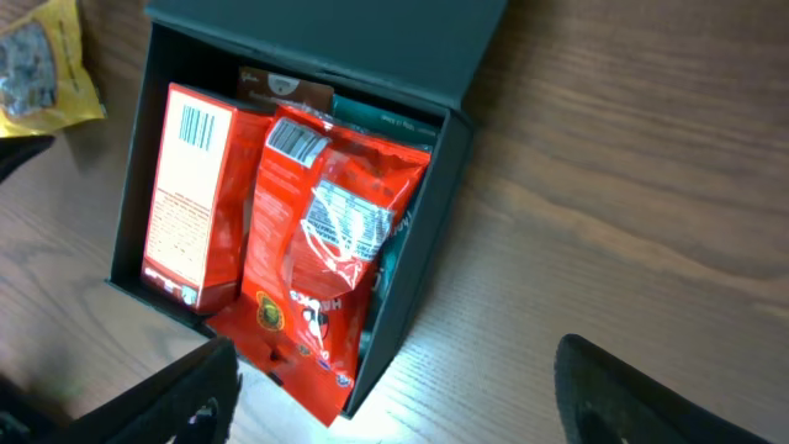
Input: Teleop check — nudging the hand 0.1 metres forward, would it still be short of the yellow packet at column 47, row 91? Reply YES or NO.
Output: YES
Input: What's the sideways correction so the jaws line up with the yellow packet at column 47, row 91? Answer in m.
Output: Left by 0.31 metres
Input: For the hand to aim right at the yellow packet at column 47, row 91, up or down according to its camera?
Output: Up
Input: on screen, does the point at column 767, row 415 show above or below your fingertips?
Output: Below
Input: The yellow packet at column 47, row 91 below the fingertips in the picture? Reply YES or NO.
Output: NO
